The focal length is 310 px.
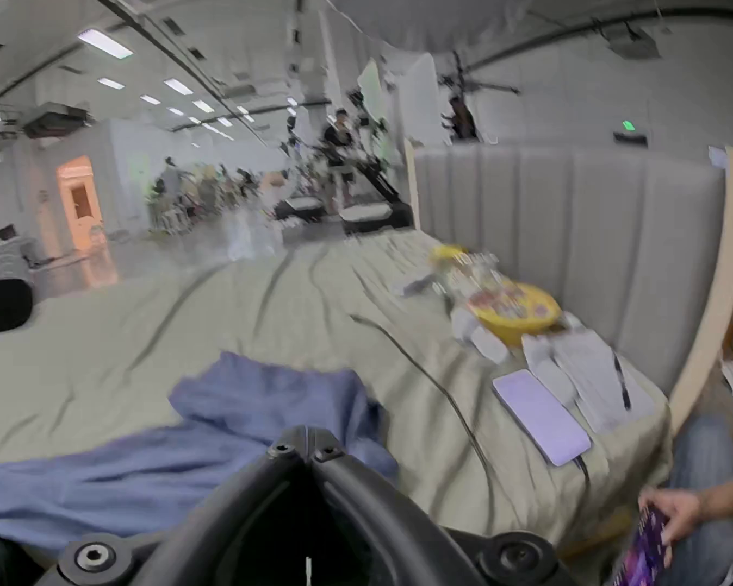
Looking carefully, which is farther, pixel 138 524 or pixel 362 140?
pixel 362 140

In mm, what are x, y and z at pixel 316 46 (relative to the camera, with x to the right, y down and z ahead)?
(-872, -5769, 5673)

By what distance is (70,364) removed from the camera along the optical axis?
475 millimetres

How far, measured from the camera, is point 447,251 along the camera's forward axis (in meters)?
0.930

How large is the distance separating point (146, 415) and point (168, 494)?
6.89 inches

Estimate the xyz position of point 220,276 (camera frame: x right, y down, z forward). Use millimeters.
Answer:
(-492, -58, 964)

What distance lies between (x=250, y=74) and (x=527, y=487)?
8270 millimetres

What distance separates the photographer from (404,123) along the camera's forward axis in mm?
3493

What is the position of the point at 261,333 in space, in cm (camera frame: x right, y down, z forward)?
(-21.7, 8.5, 60.9)

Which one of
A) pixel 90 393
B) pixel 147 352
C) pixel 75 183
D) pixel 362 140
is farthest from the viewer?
pixel 75 183

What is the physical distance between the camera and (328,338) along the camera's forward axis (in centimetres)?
58.8

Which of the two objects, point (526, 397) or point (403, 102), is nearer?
point (526, 397)

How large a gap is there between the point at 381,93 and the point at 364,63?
2361mm

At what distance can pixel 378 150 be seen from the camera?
112.40 inches

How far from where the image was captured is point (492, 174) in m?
0.742

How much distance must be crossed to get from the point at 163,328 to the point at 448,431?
2.181 ft

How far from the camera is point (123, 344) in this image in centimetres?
56.7

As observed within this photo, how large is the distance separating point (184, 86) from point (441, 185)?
24.635 feet

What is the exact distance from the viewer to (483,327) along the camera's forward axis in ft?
1.747

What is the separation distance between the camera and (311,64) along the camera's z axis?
588.2cm

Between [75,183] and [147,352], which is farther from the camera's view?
[75,183]

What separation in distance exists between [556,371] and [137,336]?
2.861 feet

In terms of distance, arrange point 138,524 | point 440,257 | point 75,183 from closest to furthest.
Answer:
point 138,524
point 440,257
point 75,183
